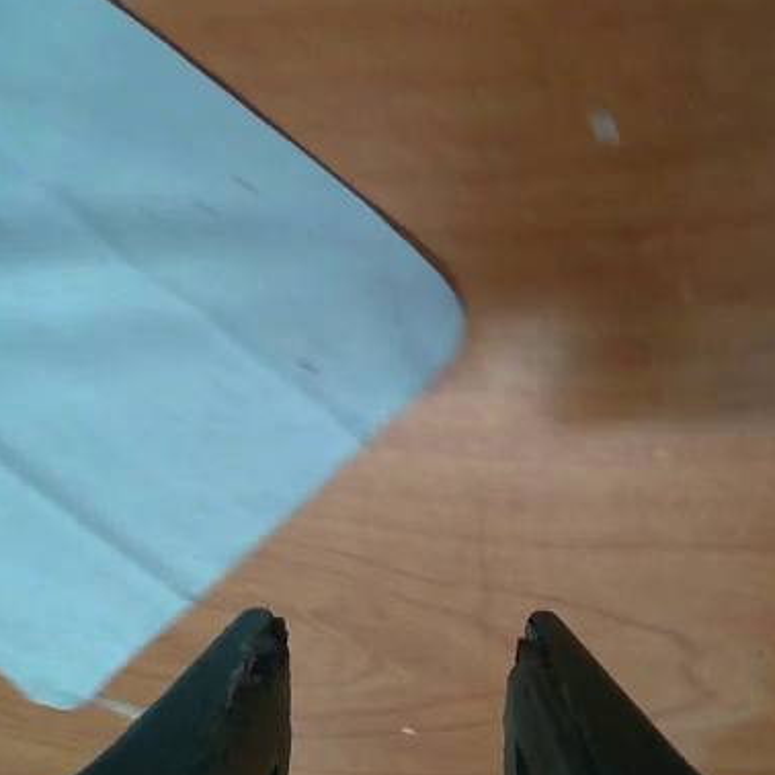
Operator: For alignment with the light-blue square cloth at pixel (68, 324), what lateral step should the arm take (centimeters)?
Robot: 5.4 cm to the left
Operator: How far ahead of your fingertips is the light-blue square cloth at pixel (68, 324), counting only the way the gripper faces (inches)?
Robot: Around 1.9 in
